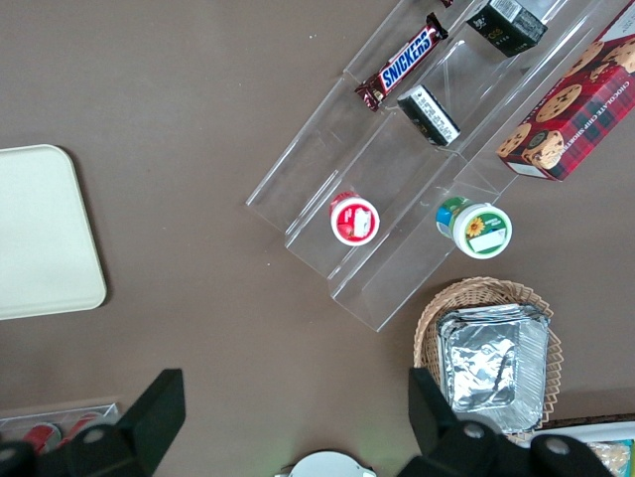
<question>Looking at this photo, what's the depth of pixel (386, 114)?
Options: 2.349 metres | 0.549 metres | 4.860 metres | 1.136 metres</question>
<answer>0.549 metres</answer>
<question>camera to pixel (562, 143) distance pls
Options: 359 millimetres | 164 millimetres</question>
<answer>359 millimetres</answer>
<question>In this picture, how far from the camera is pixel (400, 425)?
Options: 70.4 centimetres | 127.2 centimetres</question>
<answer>70.4 centimetres</answer>
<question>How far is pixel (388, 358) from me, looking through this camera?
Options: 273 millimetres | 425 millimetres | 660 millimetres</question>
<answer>660 millimetres</answer>
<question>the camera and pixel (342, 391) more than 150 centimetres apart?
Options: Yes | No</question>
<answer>No</answer>
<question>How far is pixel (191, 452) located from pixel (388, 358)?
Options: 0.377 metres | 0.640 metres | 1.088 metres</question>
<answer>0.377 metres</answer>
